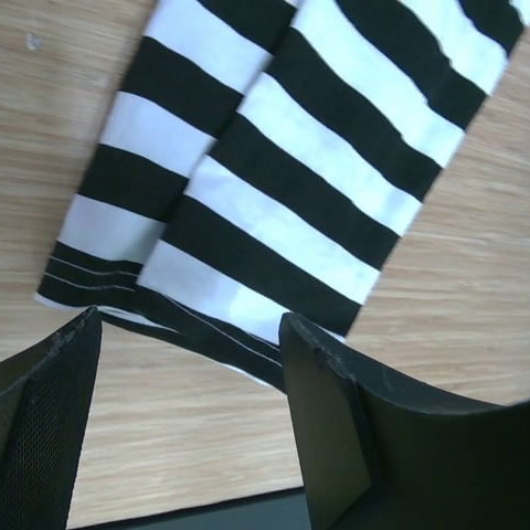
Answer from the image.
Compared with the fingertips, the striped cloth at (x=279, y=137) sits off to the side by 3.6 centimetres to the right.
